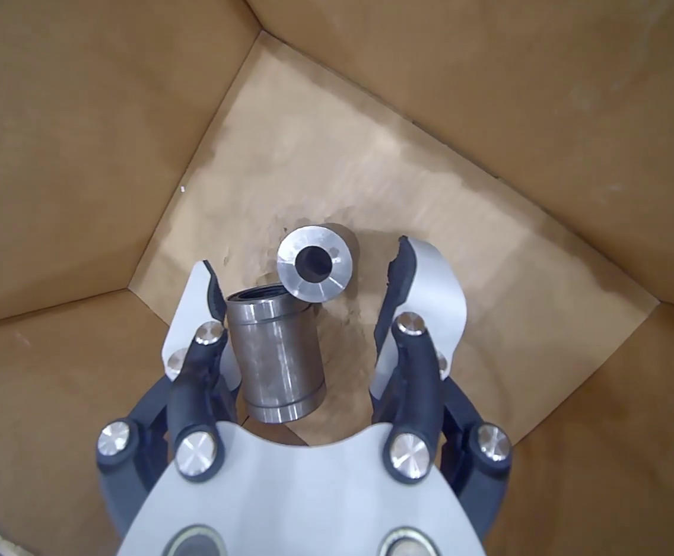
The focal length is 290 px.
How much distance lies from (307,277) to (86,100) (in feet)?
0.41

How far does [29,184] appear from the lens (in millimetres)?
106

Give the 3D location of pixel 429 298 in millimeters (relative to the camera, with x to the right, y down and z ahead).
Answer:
(28, 6, 89)

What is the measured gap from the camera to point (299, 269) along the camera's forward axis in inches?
5.40

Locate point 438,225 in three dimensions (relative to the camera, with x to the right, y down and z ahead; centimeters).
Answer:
(5.8, -3.0, 16.7)

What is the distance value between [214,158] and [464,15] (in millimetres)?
166

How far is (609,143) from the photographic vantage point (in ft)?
0.26

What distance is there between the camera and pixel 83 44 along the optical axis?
9.0 centimetres

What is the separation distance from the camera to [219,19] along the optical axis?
0.13 meters

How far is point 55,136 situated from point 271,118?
0.11 meters

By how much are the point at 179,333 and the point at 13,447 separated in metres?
0.10

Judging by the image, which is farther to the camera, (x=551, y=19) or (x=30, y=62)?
(x=30, y=62)

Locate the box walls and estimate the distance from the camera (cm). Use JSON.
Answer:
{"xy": [95, 105], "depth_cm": 11.0}

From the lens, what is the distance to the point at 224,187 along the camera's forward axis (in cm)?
18.5

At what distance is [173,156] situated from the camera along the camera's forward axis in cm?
16.9

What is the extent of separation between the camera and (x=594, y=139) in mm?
81

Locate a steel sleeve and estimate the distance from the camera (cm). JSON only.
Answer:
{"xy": [276, 359], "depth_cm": 14.8}

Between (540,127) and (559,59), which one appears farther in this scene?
(540,127)

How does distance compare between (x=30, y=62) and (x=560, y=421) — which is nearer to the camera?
(x=30, y=62)
